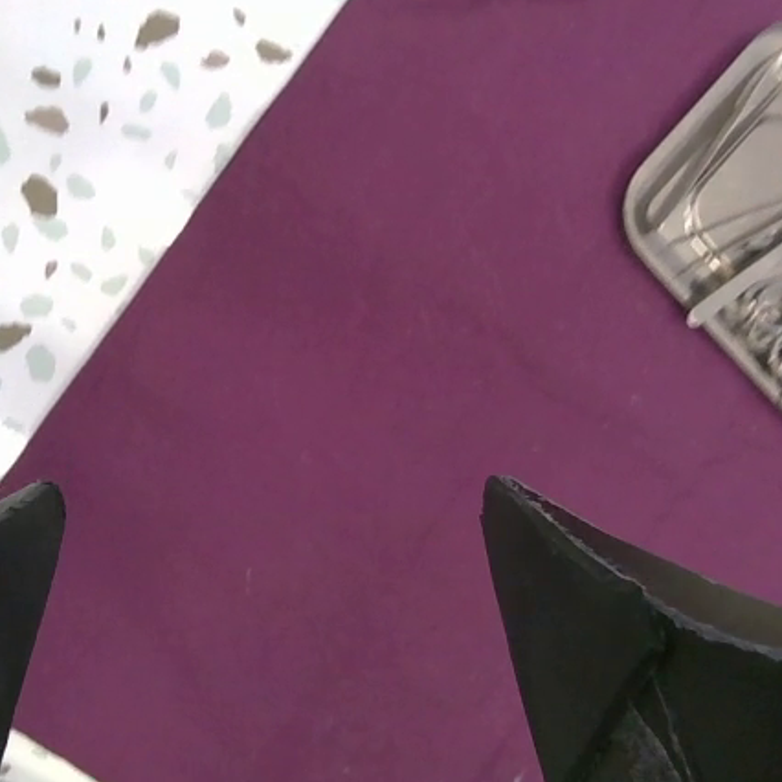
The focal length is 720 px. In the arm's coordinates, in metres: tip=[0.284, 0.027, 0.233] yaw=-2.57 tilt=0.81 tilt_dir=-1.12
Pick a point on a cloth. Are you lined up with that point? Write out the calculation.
Cloth: pixel (412, 347)
Going straight down, the gripper lands at: (234, 401)
Offset right in the picture ≈ 0.094 m
Offset up in the picture ≈ 0.028 m
Picture right, in the arm's axes = (cos(yaw), sin(yaw)) = (cos(-2.57), sin(-2.57)) = (-0.841, -0.541)
Picture up, in the arm's axes = (-sin(yaw), cos(yaw)) = (0.541, -0.841)
Move = offset right × picture right + offset up × picture up = 0.094 × (-0.841, -0.541) + 0.028 × (0.541, -0.841) = (-0.064, -0.074) m
Goal = tip + move = (0.284, 0.027) + (-0.064, -0.074) = (0.220, -0.047) m
Length of the move = √((-0.064)² + (-0.074)²) = 0.098 m
Lined up (within 0.02 m)? 0.098 ≥ 0.02, so no
